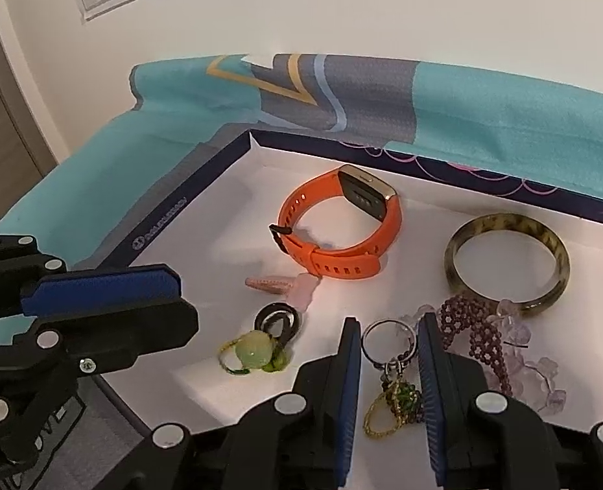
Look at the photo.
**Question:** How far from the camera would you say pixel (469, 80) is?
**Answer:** 0.235 metres.

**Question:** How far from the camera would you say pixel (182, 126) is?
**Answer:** 0.398 metres.

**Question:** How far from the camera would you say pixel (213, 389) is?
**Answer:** 0.175 metres.

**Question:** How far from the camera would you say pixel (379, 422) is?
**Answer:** 0.143 metres.

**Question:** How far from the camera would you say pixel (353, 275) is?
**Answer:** 0.191 metres.

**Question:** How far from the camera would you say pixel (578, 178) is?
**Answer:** 0.212 metres.

